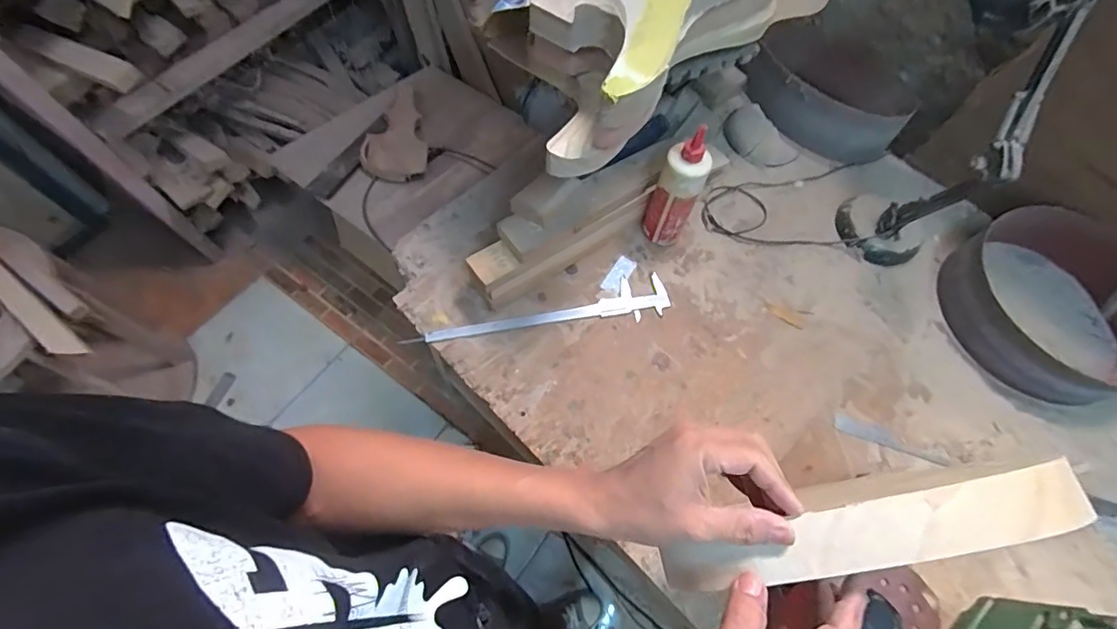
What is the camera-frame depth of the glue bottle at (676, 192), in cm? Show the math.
Edges: (704, 124), (656, 243)
Real size across the line of sight ≈ 20.1 cm
Apparent size = sqrt((704 - 656)^2 + (243 - 124)^2) = 128 px
Focal length ≈ 500 px
Depth = focal length * real size / apparent size = 500 * 20.1 / 128 = 78.5 cm
